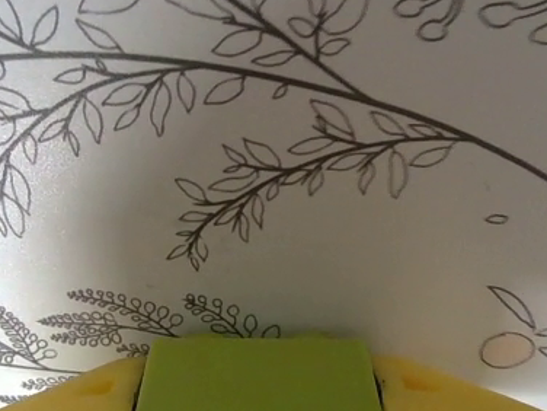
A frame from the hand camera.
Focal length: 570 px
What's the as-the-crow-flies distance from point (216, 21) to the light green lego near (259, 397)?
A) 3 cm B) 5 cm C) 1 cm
B
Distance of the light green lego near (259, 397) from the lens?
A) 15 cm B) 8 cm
B
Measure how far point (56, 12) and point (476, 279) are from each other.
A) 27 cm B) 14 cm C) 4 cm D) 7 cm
D
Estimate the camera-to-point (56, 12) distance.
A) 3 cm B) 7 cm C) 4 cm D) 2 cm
B
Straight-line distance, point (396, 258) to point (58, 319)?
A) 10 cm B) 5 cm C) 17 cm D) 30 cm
B
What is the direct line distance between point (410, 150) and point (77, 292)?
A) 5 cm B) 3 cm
A
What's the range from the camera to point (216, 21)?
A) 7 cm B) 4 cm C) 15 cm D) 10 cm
A
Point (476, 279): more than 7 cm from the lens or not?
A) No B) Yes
B
